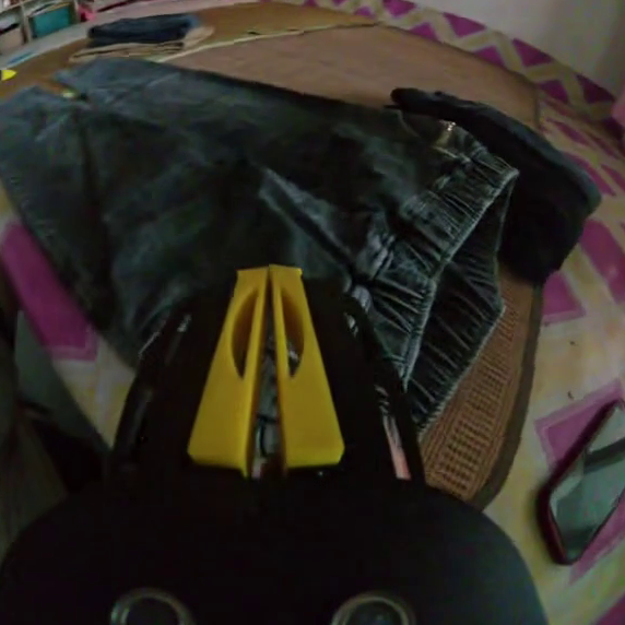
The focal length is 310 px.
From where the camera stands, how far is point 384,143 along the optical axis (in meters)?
0.39

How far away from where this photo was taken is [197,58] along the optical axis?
62.1 cm

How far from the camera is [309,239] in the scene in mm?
275

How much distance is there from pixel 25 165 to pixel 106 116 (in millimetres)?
173

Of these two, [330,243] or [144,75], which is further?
[144,75]

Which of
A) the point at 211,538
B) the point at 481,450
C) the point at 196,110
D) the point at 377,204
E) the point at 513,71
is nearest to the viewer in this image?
the point at 211,538

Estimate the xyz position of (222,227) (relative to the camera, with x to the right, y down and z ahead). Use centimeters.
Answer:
(-8.9, -8.3, 28.8)

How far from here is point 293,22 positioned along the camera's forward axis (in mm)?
978

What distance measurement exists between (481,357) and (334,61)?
2.787 feet

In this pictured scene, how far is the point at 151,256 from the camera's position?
27.0 cm

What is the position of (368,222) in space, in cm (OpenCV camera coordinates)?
(5.6, -8.6, 29.2)

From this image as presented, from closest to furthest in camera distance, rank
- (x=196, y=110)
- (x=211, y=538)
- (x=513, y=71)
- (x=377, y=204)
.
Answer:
1. (x=211, y=538)
2. (x=377, y=204)
3. (x=196, y=110)
4. (x=513, y=71)

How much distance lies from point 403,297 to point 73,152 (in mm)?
530

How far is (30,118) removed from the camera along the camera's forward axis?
409mm

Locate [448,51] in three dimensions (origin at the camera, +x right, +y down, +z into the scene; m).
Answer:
(0.693, -1.176, 1.056)

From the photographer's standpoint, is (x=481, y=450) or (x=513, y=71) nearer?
(x=481, y=450)

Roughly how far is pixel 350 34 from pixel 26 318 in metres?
1.43

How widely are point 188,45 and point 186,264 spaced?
843 mm

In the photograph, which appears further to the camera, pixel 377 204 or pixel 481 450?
pixel 377 204

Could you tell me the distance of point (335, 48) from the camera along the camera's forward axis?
0.78 meters

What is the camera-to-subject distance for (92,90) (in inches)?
18.38

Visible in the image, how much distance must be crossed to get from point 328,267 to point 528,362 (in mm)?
236

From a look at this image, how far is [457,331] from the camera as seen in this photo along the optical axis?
0.26 m
